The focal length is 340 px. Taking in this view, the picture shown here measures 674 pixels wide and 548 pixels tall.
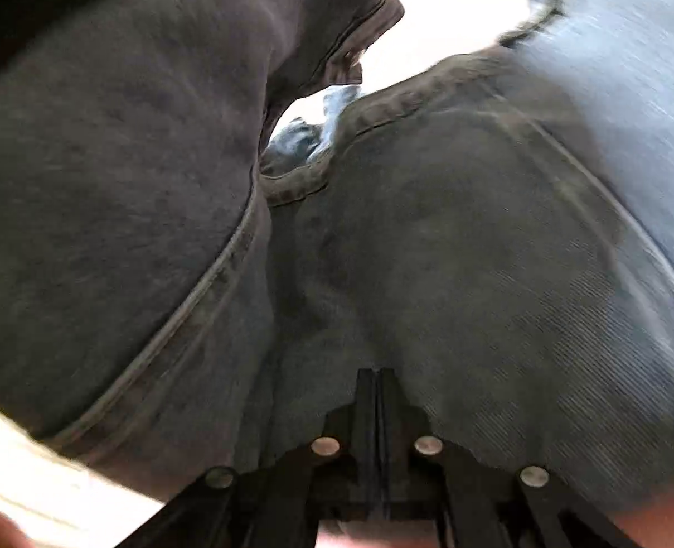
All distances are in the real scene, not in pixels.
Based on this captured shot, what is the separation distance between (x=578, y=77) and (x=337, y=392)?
7.54 inches

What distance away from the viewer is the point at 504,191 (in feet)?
0.417

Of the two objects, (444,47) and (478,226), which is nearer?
(478,226)

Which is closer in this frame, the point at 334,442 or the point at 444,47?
the point at 334,442

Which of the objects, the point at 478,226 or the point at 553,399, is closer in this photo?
the point at 553,399

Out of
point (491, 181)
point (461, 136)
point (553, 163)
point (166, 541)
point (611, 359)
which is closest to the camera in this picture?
point (166, 541)

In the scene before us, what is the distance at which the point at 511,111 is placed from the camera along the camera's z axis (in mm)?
143

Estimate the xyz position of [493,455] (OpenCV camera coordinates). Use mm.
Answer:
(48, 57, 89)

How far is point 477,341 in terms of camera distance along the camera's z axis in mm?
111

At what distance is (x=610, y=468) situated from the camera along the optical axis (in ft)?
0.186

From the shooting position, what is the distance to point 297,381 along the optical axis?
157 millimetres

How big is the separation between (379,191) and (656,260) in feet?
0.484

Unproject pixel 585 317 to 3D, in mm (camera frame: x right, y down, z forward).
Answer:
(73, 12, 81)

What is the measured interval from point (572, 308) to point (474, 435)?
5.2 centimetres

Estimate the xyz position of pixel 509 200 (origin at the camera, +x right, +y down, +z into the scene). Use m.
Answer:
(0.069, -0.031, 0.123)

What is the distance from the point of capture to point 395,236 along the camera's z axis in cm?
16.7

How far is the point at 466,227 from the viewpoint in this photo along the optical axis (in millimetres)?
136

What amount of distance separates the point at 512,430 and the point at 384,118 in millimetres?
209

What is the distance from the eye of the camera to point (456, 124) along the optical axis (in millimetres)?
169

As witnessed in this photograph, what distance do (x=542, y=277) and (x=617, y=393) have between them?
4.8 centimetres

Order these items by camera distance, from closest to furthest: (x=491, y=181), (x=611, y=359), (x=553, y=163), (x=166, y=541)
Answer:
(x=166, y=541), (x=611, y=359), (x=553, y=163), (x=491, y=181)

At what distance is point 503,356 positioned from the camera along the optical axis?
0.101 meters

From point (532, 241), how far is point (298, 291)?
0.125m
